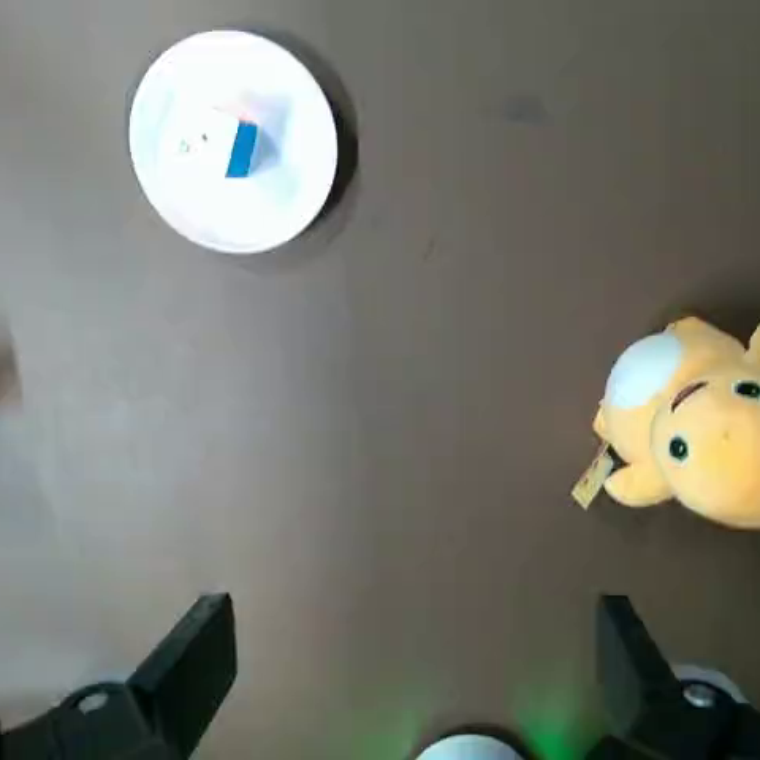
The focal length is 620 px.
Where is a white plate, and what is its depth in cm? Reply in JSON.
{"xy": [236, 72], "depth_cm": 53.1}
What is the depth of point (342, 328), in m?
0.598
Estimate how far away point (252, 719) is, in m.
0.714
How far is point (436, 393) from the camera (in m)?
0.612
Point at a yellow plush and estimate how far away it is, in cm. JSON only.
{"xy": [703, 420], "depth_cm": 40.8}
